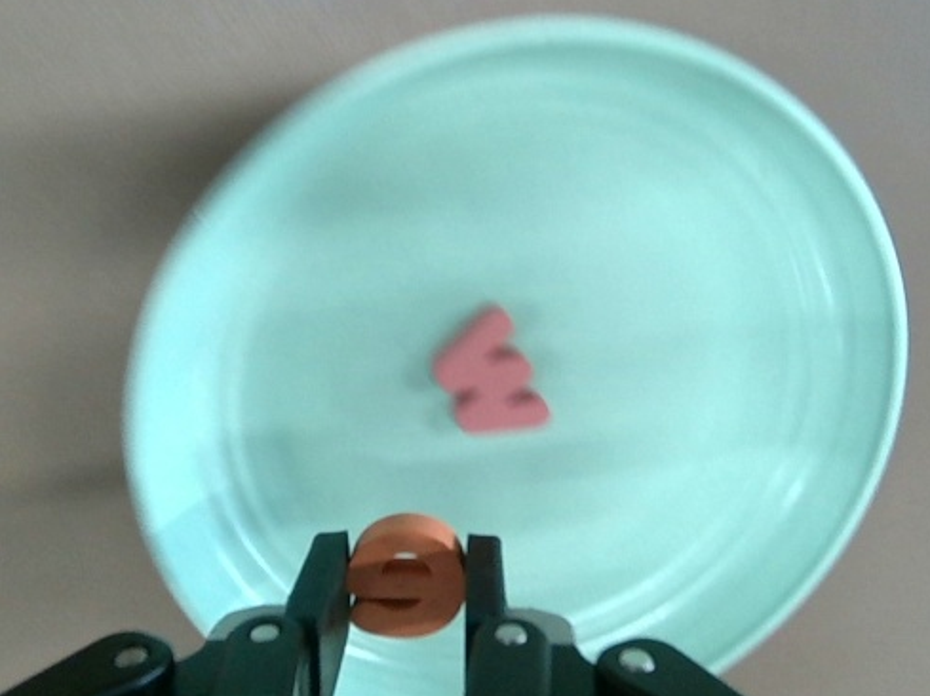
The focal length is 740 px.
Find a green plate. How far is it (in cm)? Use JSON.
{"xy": [603, 179], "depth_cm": 18.7}
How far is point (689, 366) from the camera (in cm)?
20.8
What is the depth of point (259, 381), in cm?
18.6
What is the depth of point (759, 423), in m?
0.214
